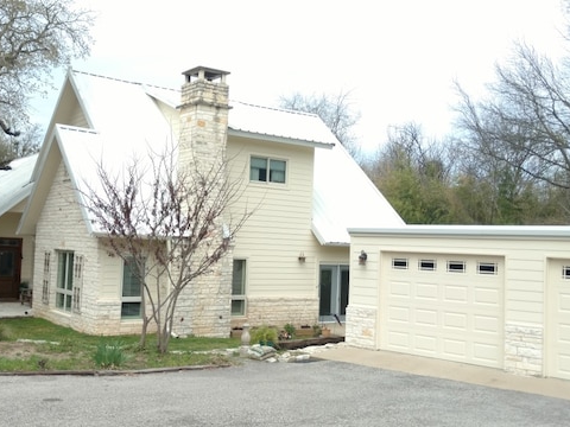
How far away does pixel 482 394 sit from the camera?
10.6 m

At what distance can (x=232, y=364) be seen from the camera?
12.4 metres

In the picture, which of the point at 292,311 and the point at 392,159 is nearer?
the point at 292,311

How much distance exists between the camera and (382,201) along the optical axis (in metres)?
23.9

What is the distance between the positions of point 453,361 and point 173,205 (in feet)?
19.9

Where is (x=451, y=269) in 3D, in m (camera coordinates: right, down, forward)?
(3.18, 1.08, 13.30)

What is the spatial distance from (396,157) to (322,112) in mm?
6709

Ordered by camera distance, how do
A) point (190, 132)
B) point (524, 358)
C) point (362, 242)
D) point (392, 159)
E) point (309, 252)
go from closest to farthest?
point (524, 358), point (362, 242), point (190, 132), point (309, 252), point (392, 159)

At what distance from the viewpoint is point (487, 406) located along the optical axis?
9730 mm

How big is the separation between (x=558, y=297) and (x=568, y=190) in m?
19.7

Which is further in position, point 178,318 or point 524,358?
point 178,318

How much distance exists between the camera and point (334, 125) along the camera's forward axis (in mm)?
48965

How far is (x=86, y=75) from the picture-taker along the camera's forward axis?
20.7 metres

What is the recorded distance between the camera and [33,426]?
7.44 metres

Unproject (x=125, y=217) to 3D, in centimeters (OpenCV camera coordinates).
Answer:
(-304, 8, 1294)

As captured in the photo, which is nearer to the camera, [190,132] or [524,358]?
[524,358]

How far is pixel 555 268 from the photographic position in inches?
468

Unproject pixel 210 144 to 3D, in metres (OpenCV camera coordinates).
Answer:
(-1.91, -1.79, 17.60)

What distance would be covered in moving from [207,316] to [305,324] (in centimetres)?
380

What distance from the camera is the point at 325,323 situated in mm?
20936

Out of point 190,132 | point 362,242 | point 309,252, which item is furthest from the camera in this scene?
point 309,252

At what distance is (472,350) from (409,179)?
844 inches

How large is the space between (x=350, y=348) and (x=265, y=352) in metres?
2.06
